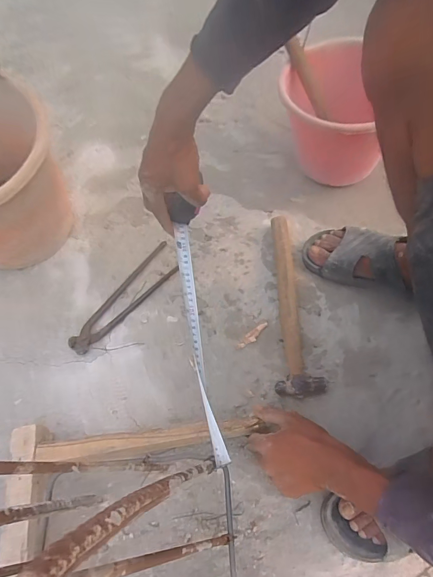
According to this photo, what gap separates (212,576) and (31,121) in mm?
765

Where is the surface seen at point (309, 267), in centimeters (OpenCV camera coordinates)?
(17.2, -3.5, 66.5)

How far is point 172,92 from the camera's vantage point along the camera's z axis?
444 millimetres

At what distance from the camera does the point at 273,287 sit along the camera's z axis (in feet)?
2.131

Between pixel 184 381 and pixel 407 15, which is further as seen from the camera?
pixel 184 381

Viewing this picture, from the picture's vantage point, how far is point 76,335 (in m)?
0.613

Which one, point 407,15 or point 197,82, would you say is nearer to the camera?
point 407,15

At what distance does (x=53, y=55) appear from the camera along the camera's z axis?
1024mm

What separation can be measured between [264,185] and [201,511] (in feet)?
2.006

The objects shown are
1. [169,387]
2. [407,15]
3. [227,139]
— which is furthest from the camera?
[227,139]

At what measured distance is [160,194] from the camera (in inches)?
19.68

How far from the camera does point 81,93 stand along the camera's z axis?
935 mm

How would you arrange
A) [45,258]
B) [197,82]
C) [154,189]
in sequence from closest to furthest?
[197,82] → [154,189] → [45,258]

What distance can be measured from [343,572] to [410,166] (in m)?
0.489

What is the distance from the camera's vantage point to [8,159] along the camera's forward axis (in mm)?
744

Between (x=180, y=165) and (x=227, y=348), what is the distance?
0.930 feet

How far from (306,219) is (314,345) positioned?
0.849ft

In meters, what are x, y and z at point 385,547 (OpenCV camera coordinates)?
(0.216, 0.332, 0.412)

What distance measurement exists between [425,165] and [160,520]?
20.00 inches

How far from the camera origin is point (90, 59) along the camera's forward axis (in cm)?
98.6

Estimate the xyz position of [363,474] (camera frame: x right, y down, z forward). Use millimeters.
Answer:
(160, 202, 361)

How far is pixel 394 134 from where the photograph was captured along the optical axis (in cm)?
31.2
